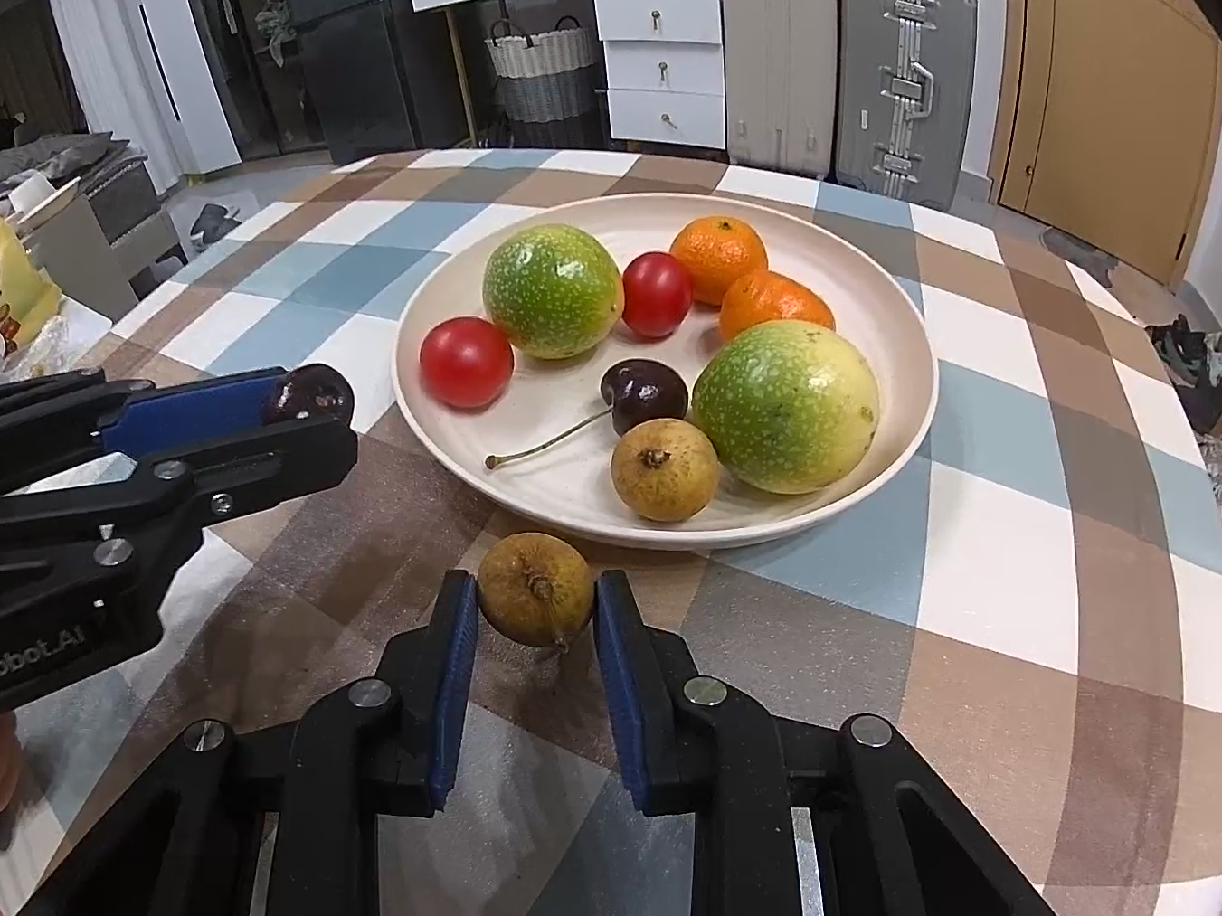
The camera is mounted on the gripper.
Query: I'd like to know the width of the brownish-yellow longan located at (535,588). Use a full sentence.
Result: For the brownish-yellow longan located at (535,588), the width is 25mm.
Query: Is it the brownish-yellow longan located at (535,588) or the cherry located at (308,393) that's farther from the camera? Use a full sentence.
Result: Between the cherry located at (308,393) and the brownish-yellow longan located at (535,588), the one that lies farther from the camera is the cherry.
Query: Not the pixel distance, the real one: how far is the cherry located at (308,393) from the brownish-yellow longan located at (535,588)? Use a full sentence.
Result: Measured in 3D, the distance from the cherry located at (308,393) to the brownish-yellow longan located at (535,588) is 77mm.
